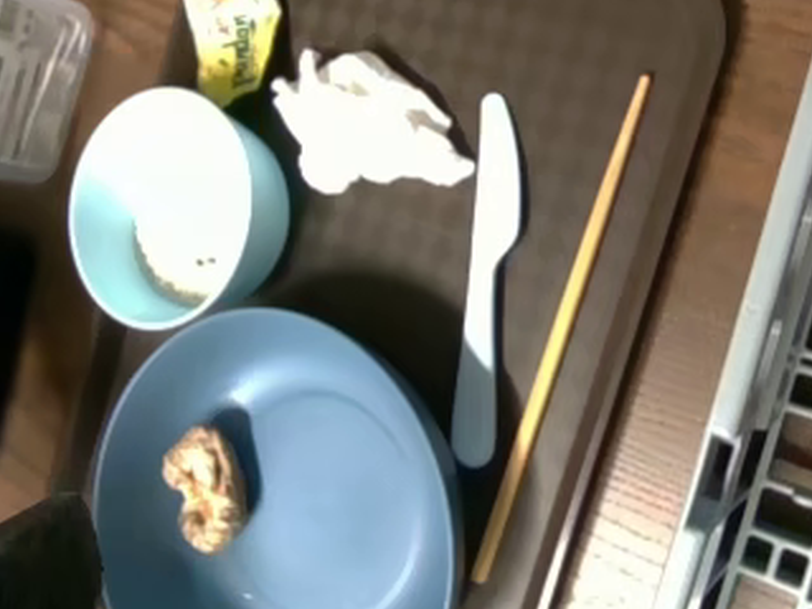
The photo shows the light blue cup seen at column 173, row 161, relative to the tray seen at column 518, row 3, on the left.
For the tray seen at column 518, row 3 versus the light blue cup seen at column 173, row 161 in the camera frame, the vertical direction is up.
